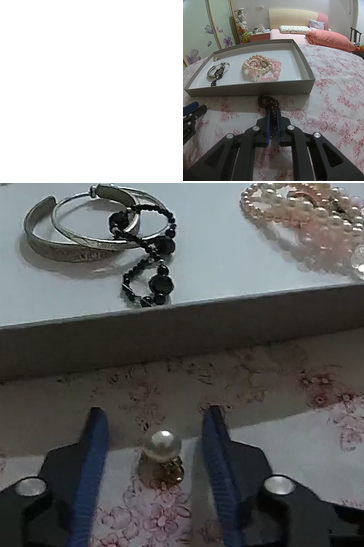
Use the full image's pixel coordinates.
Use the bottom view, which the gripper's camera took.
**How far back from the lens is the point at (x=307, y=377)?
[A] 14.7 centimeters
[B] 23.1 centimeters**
A

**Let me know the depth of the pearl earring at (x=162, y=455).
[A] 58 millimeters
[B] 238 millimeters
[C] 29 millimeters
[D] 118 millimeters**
D

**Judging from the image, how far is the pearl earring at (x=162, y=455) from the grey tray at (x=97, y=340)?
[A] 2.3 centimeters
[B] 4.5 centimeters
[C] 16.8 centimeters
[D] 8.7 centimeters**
B

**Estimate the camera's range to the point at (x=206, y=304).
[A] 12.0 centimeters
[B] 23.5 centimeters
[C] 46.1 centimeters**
A

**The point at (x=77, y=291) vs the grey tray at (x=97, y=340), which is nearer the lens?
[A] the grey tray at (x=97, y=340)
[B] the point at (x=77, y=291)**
A

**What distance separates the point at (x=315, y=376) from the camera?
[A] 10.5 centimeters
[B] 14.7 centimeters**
B

